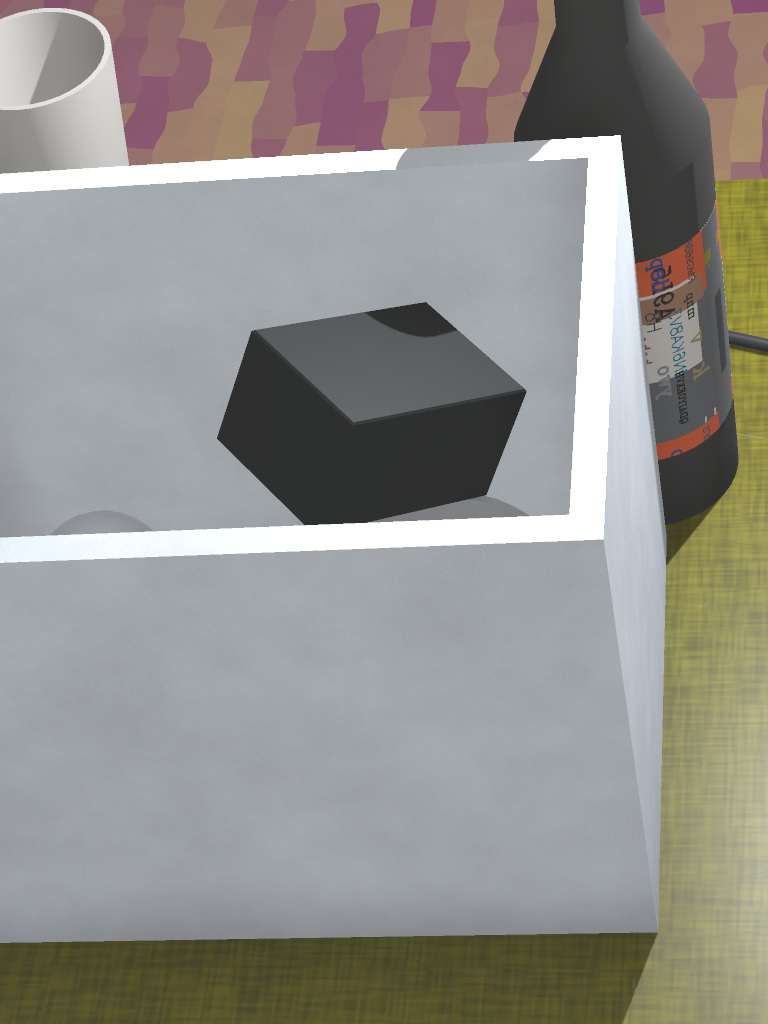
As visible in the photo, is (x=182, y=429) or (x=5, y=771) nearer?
(x=5, y=771)

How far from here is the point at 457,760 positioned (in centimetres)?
100.8

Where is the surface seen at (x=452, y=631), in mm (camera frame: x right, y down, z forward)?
(23, 40, 957)

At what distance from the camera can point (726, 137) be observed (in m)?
2.685

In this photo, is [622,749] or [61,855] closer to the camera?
[622,749]

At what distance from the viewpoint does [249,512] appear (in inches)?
47.37

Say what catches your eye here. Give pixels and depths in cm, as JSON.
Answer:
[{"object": "box", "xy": [369, 414], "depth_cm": 99.6}]

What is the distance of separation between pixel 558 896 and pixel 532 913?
1.5cm

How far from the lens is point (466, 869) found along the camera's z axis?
3.464 feet

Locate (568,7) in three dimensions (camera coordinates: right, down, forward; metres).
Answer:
(0.068, -0.185, 1.051)

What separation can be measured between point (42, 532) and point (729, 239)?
0.351 metres

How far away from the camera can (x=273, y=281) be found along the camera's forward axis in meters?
1.104

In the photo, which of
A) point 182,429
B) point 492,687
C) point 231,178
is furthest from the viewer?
point 182,429

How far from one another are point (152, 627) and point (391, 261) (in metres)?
0.200

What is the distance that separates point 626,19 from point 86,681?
0.314 m

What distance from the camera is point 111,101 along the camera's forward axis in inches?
52.01

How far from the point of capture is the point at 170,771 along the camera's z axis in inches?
40.42

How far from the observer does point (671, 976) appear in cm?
106.1
